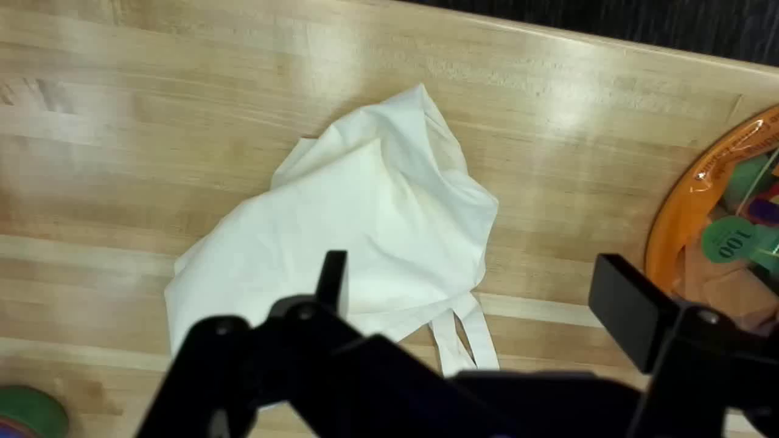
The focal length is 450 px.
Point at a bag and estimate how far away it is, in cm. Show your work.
Position in the image: (374, 195)
Opposite edges: (213, 230), (489, 229)
Span in pixels = √((489 − 213)² + (230 − 229)²) = 276 px
Actual span ≈ 22.3 cm
Depth = focal length × actual span / span in pixels = 450 × 22.3 / 276 = 36.4 cm
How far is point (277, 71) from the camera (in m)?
0.378
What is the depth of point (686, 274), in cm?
42.3
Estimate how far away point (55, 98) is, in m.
0.381
